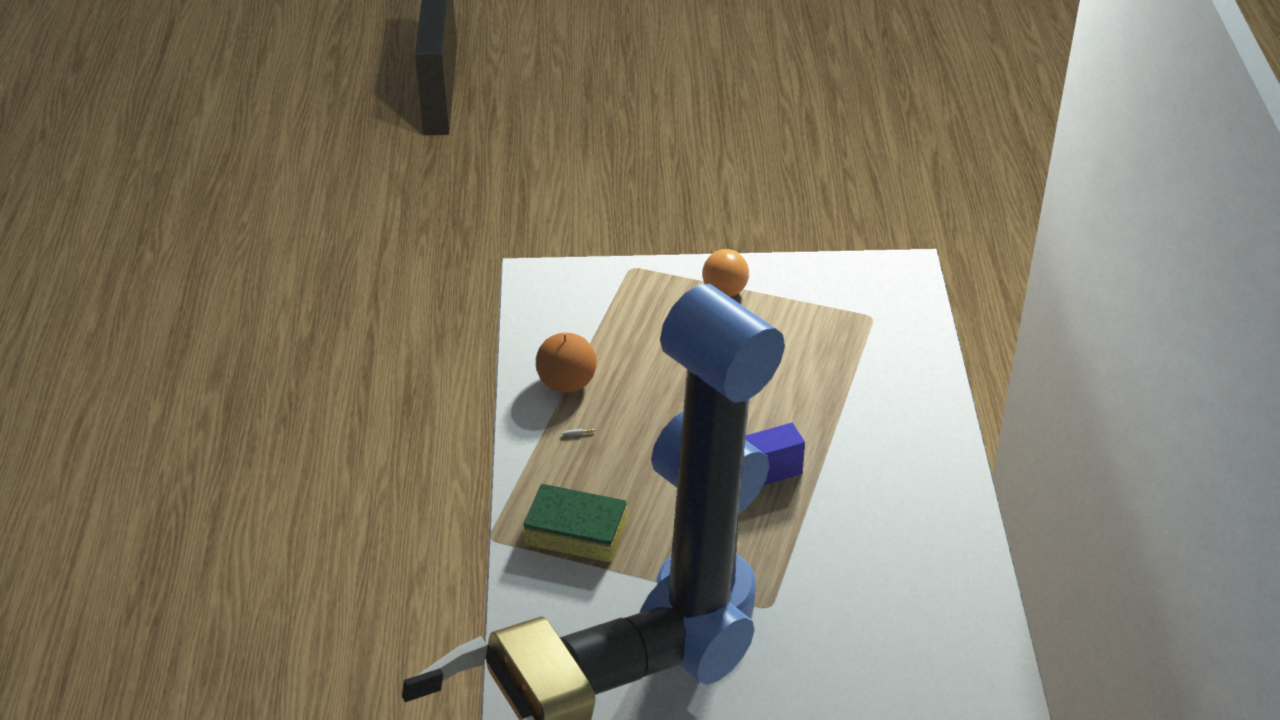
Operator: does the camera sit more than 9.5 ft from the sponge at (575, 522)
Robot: no
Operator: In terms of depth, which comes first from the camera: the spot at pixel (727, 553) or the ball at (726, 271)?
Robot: spot at pixel (727, 553)
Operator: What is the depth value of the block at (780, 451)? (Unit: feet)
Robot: 6.1
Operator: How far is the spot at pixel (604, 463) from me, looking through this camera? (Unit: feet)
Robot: 6.3
